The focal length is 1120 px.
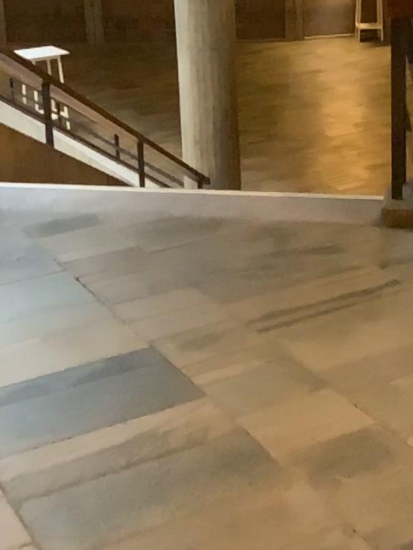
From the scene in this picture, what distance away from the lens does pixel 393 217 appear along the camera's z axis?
4.33 m

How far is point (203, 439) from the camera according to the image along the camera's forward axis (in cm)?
286

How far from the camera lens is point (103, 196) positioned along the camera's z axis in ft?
15.3

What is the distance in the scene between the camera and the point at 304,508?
2.56 metres

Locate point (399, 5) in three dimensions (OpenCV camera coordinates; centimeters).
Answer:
(67, -92, 379)

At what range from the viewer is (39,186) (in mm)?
4839

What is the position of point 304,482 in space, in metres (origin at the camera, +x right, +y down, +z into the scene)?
(0.23, 0.47, 2.66)

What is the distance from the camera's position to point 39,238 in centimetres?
423

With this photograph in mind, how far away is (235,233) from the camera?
4.24 meters

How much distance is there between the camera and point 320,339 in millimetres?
3354

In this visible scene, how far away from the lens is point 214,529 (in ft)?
8.22
